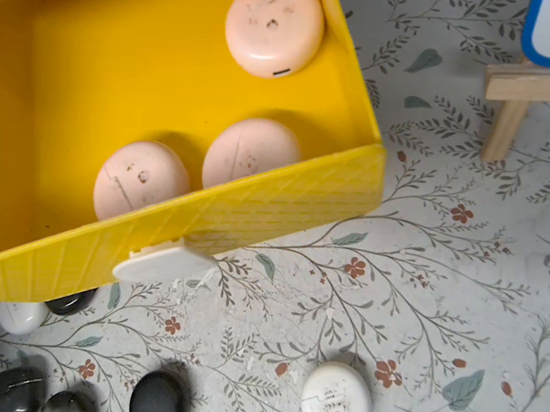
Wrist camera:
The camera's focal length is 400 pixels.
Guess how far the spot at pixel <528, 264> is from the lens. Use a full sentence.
The spot at pixel <528, 264> lies at roughly 29.0 cm from the camera.
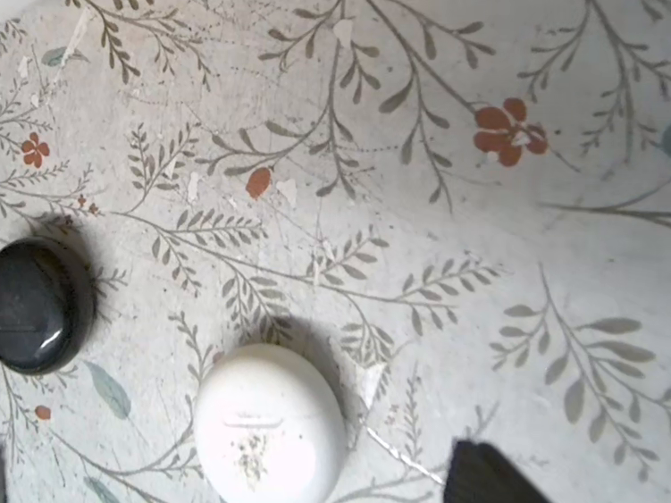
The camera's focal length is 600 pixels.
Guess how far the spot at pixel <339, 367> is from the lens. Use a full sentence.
The spot at pixel <339, 367> lies at roughly 21.0 cm from the camera.
